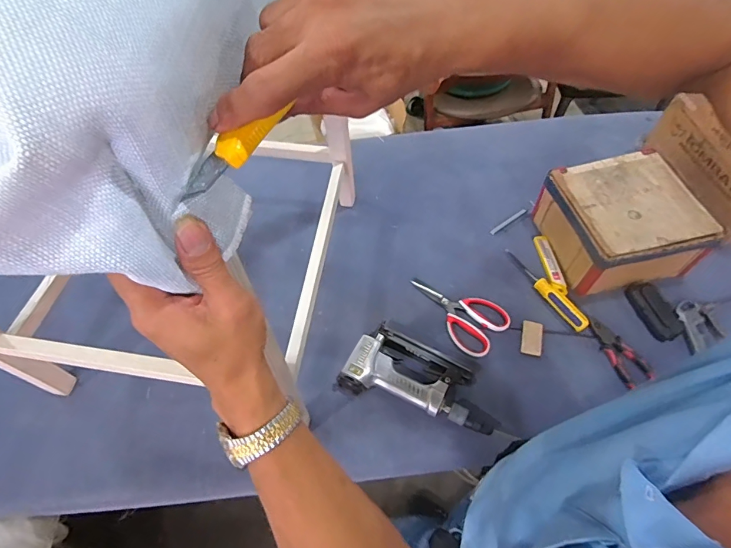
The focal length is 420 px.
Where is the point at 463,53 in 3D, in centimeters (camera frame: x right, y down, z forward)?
(5.8, -13.0, 24.7)

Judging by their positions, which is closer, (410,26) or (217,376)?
(410,26)

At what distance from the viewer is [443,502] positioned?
1263 millimetres

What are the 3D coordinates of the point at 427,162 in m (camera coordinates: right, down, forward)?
(0.148, -0.266, 0.998)

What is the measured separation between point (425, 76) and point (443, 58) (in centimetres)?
1.3

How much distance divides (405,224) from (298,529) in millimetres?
705

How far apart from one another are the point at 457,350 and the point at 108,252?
630 millimetres

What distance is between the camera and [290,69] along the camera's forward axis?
209mm

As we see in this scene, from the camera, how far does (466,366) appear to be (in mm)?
719

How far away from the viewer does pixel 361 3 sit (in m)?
0.218

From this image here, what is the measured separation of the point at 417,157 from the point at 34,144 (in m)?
0.907

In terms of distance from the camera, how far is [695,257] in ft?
2.605

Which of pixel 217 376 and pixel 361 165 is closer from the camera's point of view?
pixel 217 376

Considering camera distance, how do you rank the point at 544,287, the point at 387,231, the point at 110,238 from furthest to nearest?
the point at 387,231, the point at 544,287, the point at 110,238

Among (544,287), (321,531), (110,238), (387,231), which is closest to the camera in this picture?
(110,238)

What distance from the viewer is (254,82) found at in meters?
0.209

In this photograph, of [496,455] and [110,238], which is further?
[496,455]

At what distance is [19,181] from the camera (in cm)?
16.7

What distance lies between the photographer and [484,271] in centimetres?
83.9

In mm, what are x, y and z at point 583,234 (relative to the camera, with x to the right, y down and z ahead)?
(381, -70, 732)

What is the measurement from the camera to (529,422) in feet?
2.265

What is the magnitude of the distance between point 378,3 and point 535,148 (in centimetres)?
89.5

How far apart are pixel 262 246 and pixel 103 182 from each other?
69.0cm
